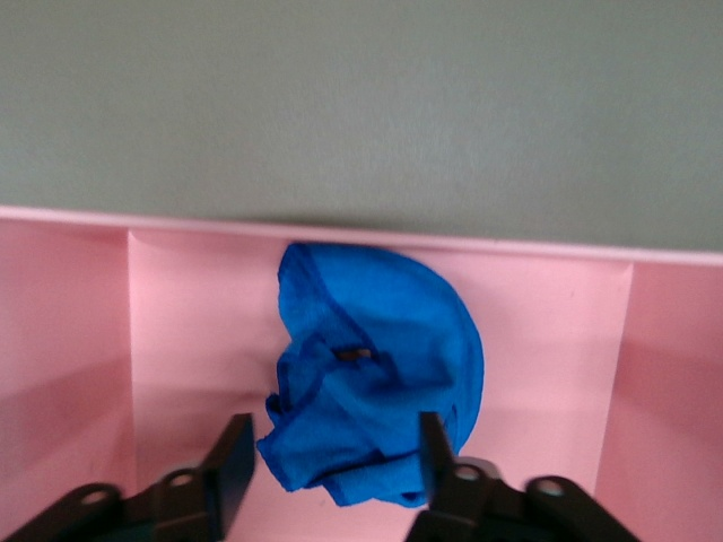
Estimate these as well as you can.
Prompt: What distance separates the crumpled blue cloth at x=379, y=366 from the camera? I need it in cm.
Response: 24.2 cm

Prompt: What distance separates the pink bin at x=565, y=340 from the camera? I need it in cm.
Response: 26.9 cm

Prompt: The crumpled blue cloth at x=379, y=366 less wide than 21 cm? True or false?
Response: True

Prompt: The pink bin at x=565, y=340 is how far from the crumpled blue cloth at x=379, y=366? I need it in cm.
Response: 12.0 cm

